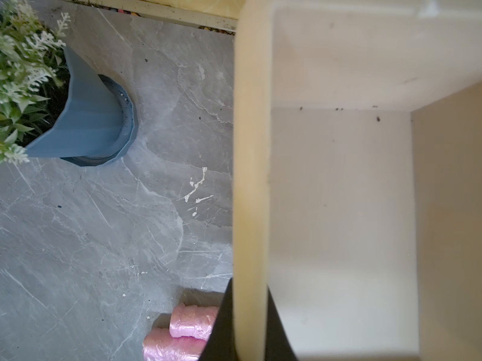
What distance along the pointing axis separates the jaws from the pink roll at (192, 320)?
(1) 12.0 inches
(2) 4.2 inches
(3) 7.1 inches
(2)
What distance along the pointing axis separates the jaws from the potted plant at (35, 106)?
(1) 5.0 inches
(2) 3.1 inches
(1)
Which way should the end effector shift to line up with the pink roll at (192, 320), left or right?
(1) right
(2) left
(2)
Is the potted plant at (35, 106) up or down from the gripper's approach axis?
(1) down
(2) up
(2)
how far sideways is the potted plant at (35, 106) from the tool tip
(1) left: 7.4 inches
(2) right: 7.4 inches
(1)
